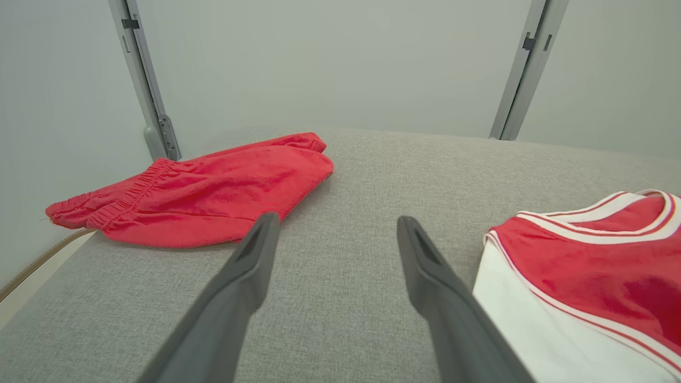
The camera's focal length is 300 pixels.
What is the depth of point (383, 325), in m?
0.204
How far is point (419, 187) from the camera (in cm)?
33.1
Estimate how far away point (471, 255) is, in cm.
25.0
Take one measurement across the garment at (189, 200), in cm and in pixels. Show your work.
Real size: about 28.7 cm
Endpoints: (59, 224), (329, 175)
Size in the image = sqrt((329 - 59)^2 + (224 - 175)^2) = 274 px
